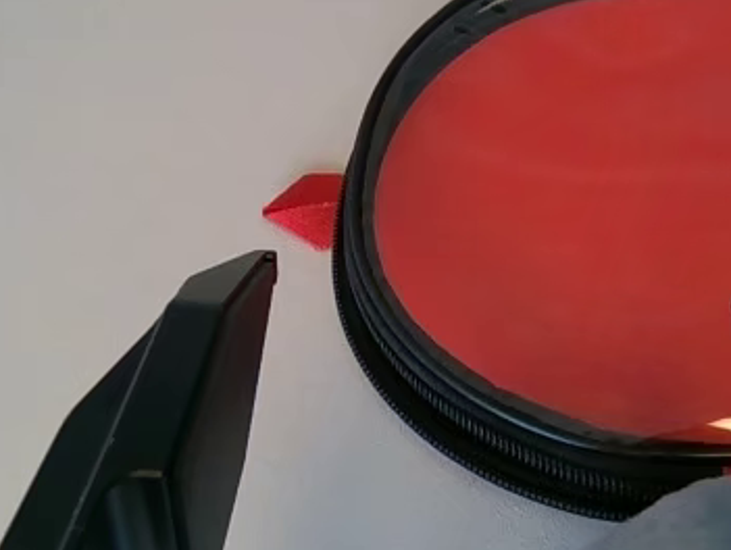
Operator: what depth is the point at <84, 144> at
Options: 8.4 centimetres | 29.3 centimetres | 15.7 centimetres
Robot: 29.3 centimetres
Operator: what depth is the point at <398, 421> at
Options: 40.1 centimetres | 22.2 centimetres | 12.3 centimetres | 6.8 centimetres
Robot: 22.2 centimetres
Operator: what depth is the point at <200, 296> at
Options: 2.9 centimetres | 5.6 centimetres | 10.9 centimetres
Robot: 10.9 centimetres
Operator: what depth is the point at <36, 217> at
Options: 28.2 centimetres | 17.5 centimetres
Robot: 28.2 centimetres
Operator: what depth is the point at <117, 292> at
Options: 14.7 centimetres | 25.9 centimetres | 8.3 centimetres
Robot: 25.9 centimetres
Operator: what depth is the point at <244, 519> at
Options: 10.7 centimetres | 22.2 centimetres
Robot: 22.2 centimetres
